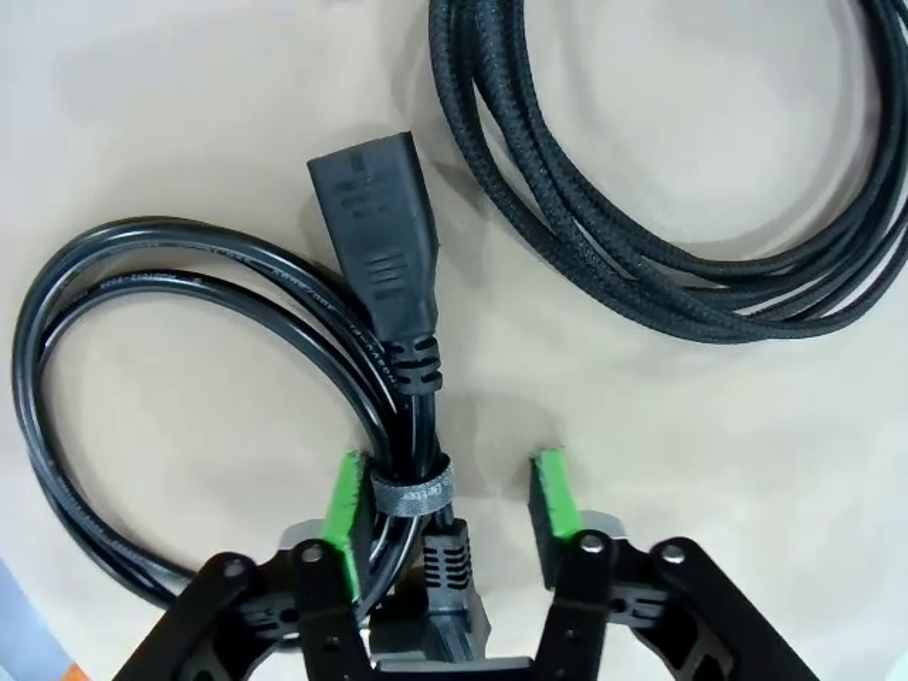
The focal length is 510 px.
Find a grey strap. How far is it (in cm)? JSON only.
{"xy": [399, 500], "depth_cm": 13.2}
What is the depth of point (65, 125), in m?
0.11
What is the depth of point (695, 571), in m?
0.09
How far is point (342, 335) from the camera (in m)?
0.13
